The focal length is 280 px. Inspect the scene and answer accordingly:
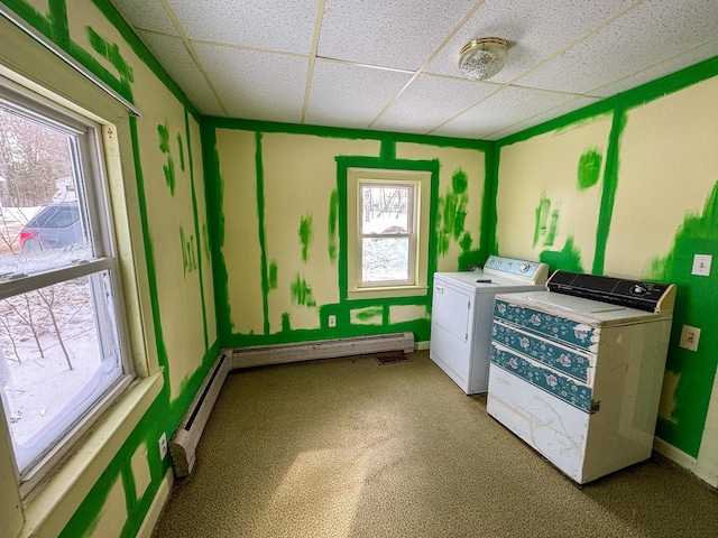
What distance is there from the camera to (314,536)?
4.27ft

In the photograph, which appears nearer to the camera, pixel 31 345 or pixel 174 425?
pixel 31 345

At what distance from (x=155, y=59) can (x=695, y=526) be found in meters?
3.62

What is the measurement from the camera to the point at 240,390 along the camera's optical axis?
2451 millimetres

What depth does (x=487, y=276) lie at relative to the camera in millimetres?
2859

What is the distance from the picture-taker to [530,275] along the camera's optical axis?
2.51 m

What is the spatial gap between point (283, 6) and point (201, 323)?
6.76 feet

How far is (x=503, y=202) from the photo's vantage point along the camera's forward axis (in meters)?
2.99

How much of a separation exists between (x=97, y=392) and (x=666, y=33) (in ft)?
9.66

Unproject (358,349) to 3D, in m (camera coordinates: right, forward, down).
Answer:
(-0.01, 3.01, 0.85)

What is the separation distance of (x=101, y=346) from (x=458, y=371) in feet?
8.13

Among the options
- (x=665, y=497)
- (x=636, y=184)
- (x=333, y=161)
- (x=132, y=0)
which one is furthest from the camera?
(x=333, y=161)

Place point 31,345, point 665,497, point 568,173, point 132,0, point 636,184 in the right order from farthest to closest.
point 568,173 → point 636,184 → point 665,497 → point 132,0 → point 31,345

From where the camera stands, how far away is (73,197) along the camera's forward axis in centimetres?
108

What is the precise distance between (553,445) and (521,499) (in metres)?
0.39

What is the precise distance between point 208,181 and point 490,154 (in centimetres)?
288

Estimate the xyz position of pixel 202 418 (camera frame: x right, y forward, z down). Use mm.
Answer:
(-1045, 1884, 1000)

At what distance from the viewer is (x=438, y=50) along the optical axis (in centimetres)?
146

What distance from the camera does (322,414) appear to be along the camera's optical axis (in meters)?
2.16

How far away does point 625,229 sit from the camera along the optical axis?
1902 mm

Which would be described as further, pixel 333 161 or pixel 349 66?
pixel 333 161

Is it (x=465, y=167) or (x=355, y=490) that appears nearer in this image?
(x=355, y=490)

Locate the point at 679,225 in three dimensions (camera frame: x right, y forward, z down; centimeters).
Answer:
(186, 164, -25)
